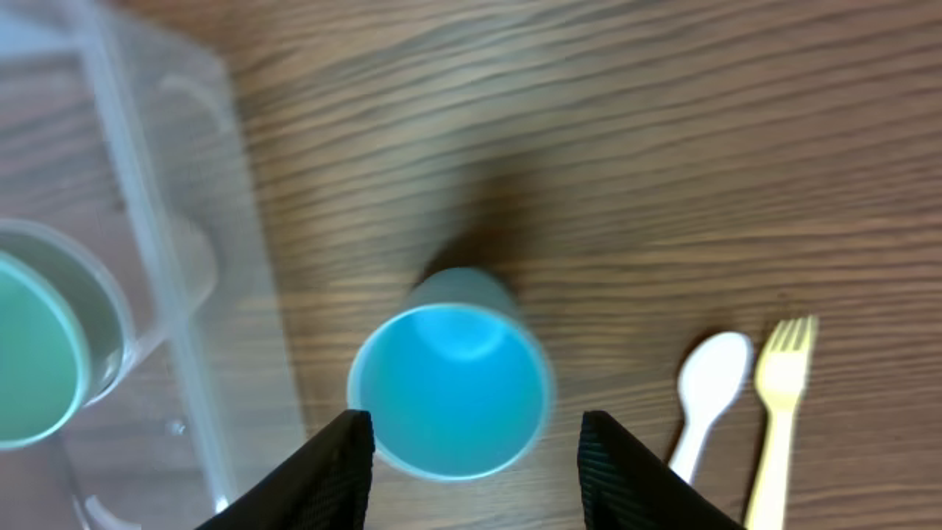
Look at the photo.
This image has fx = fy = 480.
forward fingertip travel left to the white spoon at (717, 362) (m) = 0.136
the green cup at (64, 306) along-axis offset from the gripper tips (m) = 0.061
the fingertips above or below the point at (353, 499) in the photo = above
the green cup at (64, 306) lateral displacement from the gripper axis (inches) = left by 5.2
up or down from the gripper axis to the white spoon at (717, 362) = down
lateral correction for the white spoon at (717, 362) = right
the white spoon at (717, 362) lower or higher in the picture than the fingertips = higher
